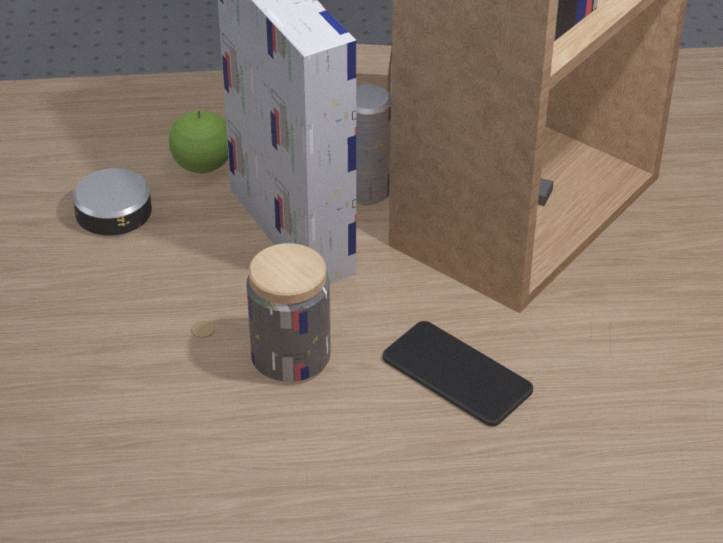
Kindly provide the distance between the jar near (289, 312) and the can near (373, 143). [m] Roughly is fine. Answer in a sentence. The 3D distance between the jar near (289, 312) and the can near (373, 143) comes to 0.3 meters.
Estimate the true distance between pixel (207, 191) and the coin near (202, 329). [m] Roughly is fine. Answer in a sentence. From pixel (207, 191) to the coin near (202, 329) it is 0.2 meters.
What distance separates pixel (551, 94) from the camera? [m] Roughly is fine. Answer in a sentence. In this image, the depth of pixel (551, 94) is roughly 1.9 meters.
